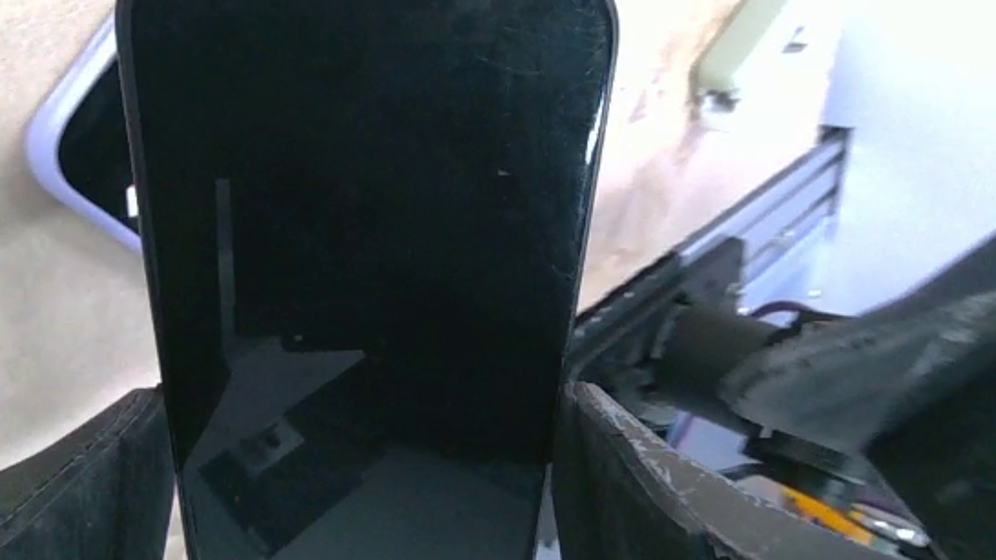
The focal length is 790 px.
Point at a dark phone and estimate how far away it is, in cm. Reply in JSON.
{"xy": [365, 81], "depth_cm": 11.2}
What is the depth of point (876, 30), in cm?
57.4
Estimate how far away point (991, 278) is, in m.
0.16
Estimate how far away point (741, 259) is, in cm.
52.1
